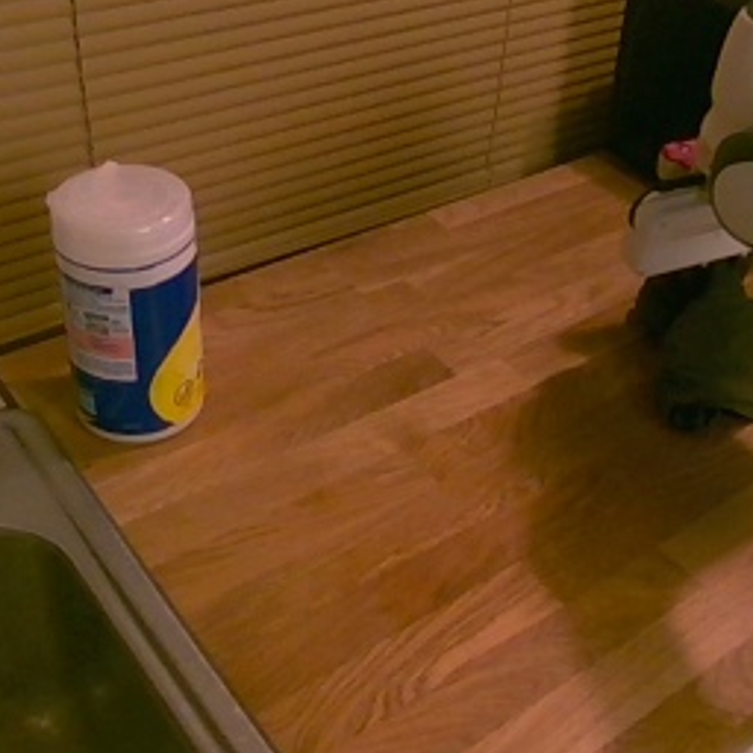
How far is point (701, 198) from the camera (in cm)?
99.4
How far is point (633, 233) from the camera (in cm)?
101.1
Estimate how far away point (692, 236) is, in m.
1.011
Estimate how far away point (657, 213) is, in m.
0.985
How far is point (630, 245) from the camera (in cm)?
101.9
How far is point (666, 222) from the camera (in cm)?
98.4
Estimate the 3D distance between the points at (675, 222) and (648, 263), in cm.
4.7
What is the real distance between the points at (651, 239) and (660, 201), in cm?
3.4
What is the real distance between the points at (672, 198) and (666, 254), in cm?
5.4
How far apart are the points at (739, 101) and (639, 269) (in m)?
0.179
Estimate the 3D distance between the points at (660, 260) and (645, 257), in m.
0.017
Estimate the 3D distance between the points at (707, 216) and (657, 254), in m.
0.053
